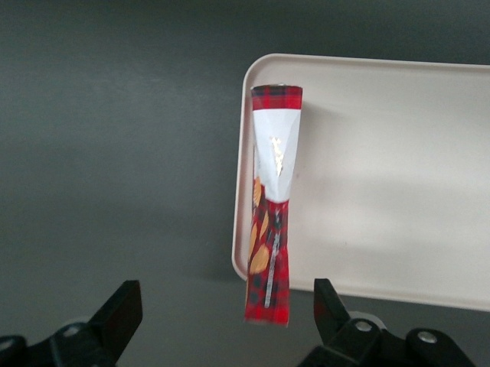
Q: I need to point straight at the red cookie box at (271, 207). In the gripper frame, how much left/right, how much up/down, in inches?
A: right 1.3 in; up 0.9 in
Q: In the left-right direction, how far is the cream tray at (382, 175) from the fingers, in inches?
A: right 6.5 in
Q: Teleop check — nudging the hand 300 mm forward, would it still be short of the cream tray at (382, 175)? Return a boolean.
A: false
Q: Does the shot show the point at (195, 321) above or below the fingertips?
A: below
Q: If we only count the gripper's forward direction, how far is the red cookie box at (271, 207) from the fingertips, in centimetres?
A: 8.4 cm
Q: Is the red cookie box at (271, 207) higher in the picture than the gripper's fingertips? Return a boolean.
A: true
